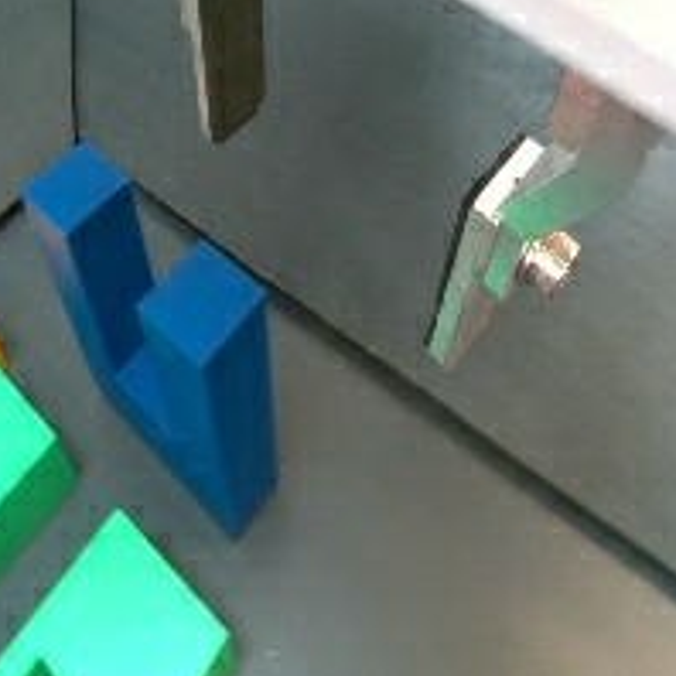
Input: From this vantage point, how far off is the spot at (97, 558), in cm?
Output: about 19.9 cm
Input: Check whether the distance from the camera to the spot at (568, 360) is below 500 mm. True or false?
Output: true
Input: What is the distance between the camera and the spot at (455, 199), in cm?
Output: about 26.0 cm
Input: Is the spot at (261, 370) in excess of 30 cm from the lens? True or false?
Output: false
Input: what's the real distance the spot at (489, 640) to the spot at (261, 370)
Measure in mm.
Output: about 126 mm
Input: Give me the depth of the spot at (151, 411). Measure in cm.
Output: about 22.4 cm
